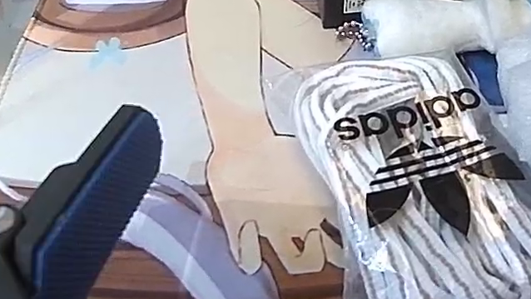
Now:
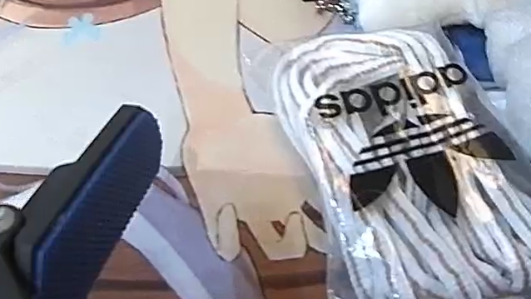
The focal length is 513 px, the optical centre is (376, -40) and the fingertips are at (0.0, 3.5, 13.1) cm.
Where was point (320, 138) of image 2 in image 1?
[339, 159]
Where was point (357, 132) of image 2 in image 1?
[374, 154]
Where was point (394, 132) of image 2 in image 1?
[410, 154]
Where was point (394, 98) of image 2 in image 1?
[410, 121]
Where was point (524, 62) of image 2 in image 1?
[521, 82]
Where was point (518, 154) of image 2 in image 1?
[528, 174]
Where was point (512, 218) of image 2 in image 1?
[521, 236]
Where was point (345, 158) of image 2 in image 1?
[363, 178]
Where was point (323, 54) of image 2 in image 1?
[342, 79]
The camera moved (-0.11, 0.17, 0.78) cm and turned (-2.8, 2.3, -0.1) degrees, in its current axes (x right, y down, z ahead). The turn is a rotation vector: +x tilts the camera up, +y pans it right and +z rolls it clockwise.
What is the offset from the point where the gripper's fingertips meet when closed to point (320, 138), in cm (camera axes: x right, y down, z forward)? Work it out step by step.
Same point in image 1: (339, 159)
Lens distortion: too large to triangulate
Depth by eye ≈ 12.9 cm
Right of the camera ≈ -1.5 cm
Down from the camera ≈ 4.7 cm
Offset = (right, down, depth) - fingertips = (-1.5, 4.7, 12.9) - (0.0, 3.5, 13.1) = (-1.5, 1.2, -0.2) cm
Between the fingers? maybe
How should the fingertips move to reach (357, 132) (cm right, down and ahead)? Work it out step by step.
Same point in image 1: (374, 154)
Lens distortion: small
Without the rotation = (374, 154) rotated by (2.8, -2.3, 0.1) degrees = (353, 126)
Shift in y = 126 - 132 = -6 px, too small to triangulate
Depth by eye ≈ 13.1 cm
Right of the camera ≈ -0.5 cm
Down from the camera ≈ 4.6 cm
Offset = (right, down, depth) - fingertips = (-0.5, 4.6, 13.1) - (0.0, 3.5, 13.1) = (-0.5, 1.1, 0.0) cm
Between the fingers? maybe
